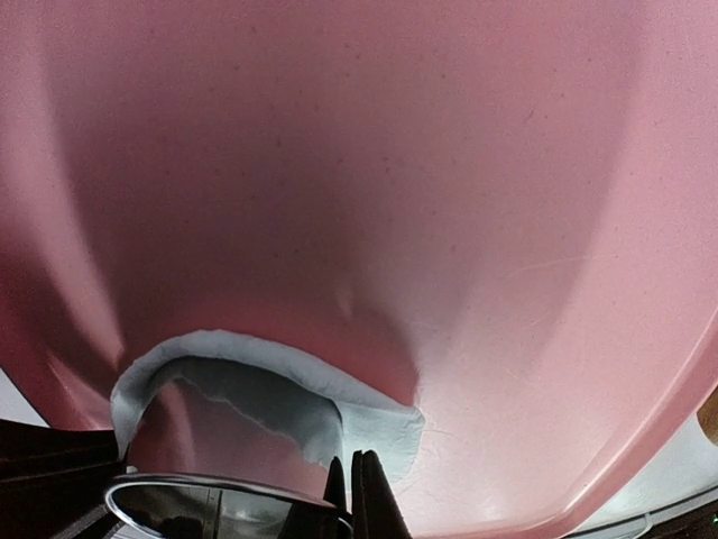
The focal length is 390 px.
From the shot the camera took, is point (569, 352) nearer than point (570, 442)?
Yes

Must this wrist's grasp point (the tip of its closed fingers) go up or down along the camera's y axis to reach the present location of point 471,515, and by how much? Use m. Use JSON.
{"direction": "down", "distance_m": 0.054}

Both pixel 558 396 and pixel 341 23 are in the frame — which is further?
pixel 558 396

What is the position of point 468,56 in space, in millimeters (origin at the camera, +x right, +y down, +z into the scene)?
(15, -26, 42)

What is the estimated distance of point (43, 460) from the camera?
69 mm

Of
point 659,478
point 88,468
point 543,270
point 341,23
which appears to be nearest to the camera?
point 341,23

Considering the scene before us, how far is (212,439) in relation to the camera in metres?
0.073

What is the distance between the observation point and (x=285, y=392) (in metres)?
0.083

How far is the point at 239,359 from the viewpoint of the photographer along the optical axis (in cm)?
8.0

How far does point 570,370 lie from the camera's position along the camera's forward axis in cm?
7.8

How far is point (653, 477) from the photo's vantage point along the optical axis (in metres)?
0.149

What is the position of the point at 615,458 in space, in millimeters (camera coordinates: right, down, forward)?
(105, 74, 116)

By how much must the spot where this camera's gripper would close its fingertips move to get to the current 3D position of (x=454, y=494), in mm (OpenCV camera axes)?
(35, 29, 26)

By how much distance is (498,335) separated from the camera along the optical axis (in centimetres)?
7.1

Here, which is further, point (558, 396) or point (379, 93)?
point (558, 396)

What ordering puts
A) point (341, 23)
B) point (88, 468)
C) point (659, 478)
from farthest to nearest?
point (659, 478)
point (88, 468)
point (341, 23)

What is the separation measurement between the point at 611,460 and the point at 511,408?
0.271 ft

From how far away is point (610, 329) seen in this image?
0.232 feet

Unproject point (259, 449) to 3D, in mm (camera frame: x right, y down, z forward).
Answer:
(-19, 37, 73)

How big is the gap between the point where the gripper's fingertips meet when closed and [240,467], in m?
0.036

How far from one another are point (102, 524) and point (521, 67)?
13.9 cm

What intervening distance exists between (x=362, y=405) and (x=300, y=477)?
0.073 ft

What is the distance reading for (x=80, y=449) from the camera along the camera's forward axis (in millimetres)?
82

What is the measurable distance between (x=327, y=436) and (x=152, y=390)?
0.145 feet

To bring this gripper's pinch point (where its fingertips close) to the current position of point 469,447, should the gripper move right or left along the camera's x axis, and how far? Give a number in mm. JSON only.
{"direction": "right", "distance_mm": 31}

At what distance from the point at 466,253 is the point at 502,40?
0.033m

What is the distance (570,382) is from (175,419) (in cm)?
9.3
